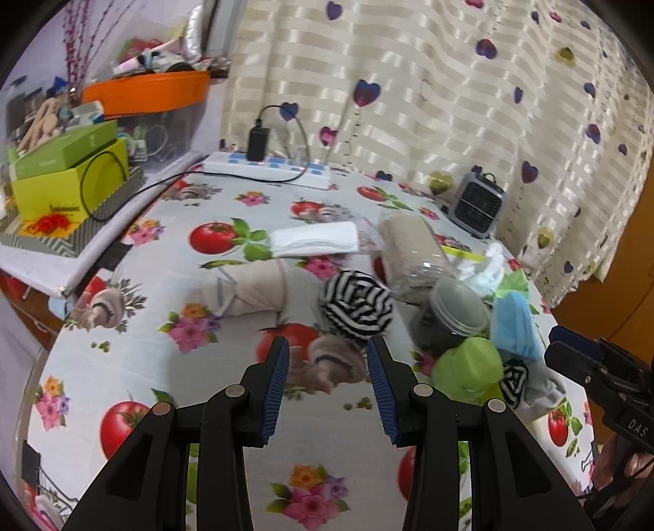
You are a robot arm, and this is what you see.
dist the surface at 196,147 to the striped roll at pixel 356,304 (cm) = 59.2
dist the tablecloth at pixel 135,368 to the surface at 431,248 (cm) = 33.0
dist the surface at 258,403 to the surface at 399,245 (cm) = 25.5
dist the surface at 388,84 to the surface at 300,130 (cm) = 22.8
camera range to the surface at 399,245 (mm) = 290
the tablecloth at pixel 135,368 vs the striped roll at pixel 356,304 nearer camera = tablecloth
